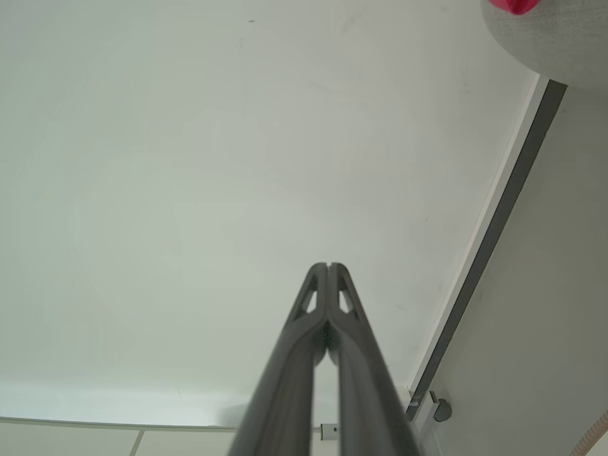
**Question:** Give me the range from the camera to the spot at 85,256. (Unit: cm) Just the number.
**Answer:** 75.5

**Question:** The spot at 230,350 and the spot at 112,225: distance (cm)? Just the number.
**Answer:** 46.7

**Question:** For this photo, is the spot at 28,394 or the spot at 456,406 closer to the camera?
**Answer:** spot at 456,406

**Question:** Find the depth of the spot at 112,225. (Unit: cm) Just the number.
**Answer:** 71.6

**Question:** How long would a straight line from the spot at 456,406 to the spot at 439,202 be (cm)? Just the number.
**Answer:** 61.2

